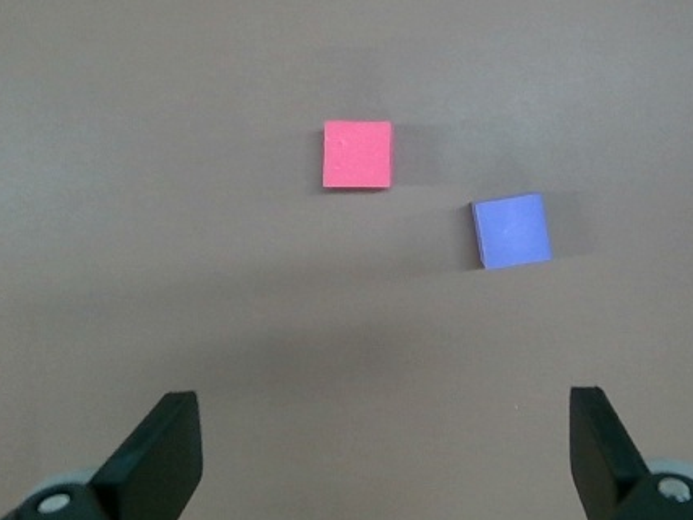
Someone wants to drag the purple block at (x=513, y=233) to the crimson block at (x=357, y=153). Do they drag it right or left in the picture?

left

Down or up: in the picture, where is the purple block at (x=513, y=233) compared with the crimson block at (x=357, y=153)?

down

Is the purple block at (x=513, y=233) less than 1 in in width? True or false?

false

